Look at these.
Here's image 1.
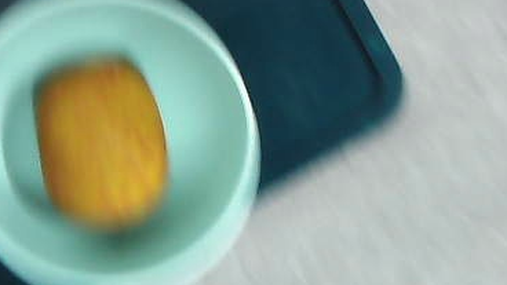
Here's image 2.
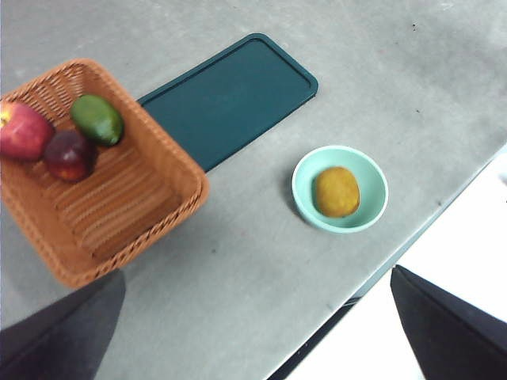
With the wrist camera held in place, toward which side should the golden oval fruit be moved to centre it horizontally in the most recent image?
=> left
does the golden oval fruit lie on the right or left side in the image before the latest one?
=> left
